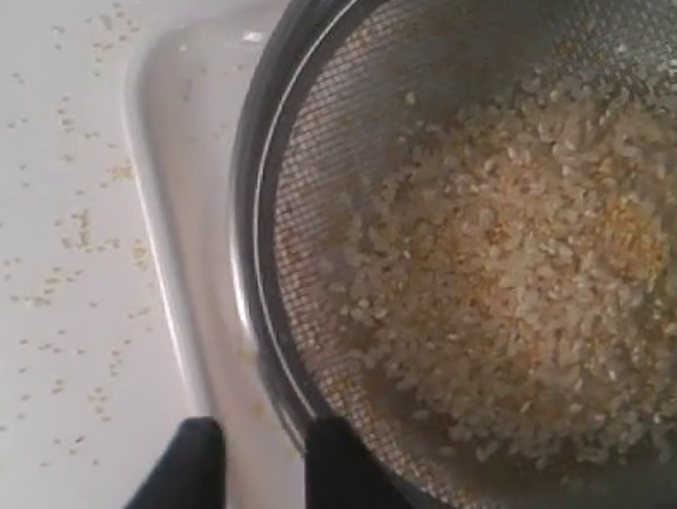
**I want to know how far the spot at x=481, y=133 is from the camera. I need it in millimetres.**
272 mm.

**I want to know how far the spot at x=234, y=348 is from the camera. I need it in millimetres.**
272 mm.

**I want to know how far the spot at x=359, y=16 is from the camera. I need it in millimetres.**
267 mm.

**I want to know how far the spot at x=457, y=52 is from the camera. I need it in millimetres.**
276 mm.

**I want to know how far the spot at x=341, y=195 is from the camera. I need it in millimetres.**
266 mm.

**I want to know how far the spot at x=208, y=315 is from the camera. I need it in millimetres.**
271 mm.

